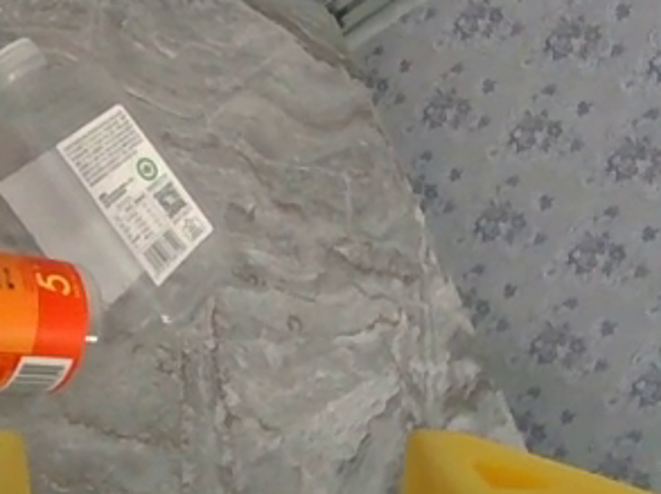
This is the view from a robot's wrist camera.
Q1. What is the longest measurement of the white label @ (111, 156)?
A1. 8.4 cm.

Q2. Who is nearer to the camera, the red label @ (1, 321) or the white label @ (111, 156)?
A2. The red label.

Q3. Estimate, in the real 3D scene, the distance from the white label @ (111, 156) to the red label @ (1, 321).
A3. 12.5 cm.

